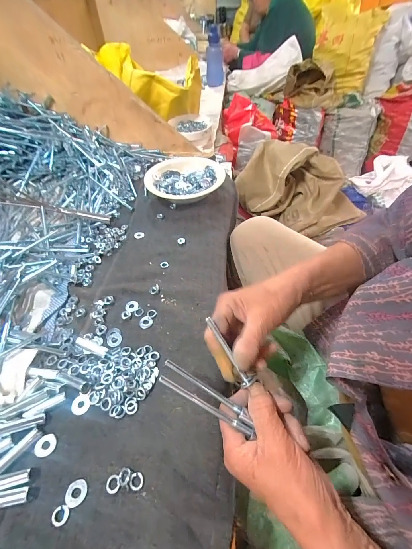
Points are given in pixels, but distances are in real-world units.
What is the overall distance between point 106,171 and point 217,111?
2.758 feet

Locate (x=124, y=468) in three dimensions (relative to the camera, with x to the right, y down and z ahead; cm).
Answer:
(-7.7, 18.4, 23.7)

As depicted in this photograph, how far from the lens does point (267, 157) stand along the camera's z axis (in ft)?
2.36

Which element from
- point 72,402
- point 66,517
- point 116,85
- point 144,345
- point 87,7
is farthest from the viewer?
point 87,7

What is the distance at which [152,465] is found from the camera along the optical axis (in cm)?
23.5

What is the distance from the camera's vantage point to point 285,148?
0.68m

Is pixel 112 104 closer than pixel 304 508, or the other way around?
pixel 304 508

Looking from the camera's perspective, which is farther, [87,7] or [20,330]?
[87,7]

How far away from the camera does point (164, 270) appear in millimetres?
418

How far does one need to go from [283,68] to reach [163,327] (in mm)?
1767

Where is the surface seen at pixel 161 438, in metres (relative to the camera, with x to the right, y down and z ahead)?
(-0.044, 0.163, 0.250)

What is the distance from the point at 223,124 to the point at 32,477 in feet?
3.98

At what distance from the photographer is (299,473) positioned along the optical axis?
0.19 metres

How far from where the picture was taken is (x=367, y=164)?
155.0 cm

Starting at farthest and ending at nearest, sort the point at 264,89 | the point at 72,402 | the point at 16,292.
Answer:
the point at 264,89 → the point at 16,292 → the point at 72,402

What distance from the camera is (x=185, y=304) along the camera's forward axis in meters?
0.37

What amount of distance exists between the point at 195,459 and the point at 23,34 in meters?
0.88

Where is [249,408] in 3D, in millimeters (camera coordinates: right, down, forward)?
(40, 125, 234)

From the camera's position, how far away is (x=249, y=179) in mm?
694

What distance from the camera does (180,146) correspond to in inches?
27.87

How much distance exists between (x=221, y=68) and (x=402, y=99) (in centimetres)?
105.7

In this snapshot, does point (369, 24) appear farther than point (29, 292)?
Yes

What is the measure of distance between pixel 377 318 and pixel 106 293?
0.34 meters
